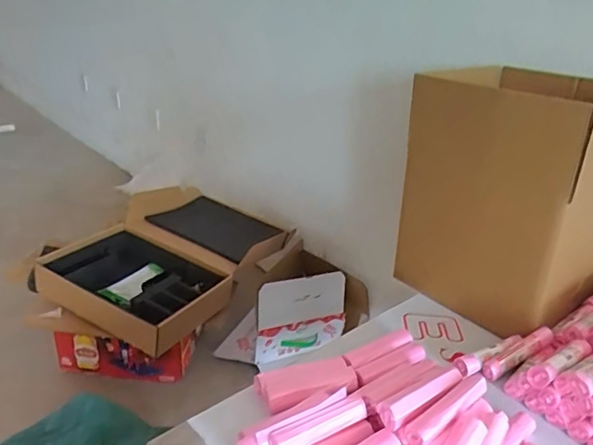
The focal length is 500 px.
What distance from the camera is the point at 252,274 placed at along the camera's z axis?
1431 millimetres

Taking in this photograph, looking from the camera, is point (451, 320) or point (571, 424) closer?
point (571, 424)

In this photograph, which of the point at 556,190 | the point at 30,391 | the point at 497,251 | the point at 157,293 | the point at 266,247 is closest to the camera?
the point at 556,190

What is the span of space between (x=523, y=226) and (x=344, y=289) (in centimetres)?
70.9

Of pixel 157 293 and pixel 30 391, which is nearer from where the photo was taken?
pixel 157 293

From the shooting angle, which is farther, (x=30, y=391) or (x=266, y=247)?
(x=30, y=391)

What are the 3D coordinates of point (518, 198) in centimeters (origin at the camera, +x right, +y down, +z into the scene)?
(33.4, -3.6, 72.3)

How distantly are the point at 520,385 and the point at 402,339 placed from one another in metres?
0.173

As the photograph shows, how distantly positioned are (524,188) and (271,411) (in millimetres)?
476

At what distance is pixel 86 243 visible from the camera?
1326 millimetres

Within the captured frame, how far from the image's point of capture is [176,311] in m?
1.085

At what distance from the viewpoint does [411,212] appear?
87.8cm

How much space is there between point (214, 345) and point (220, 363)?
5.3cm

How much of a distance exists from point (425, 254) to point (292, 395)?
1.216ft

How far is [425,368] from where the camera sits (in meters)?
0.673

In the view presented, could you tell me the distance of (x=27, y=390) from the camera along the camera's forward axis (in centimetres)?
147.0

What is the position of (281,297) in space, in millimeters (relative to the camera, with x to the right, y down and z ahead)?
(-38, 197, 1300)

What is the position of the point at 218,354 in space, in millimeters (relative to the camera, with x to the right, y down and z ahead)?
(-220, 375, 1431)

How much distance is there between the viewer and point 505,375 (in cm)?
68.6

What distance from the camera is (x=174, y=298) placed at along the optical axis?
3.862 ft

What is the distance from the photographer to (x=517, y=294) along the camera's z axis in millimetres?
731

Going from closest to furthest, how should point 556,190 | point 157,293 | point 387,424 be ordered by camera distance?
point 387,424, point 556,190, point 157,293

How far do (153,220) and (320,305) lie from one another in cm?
55.7
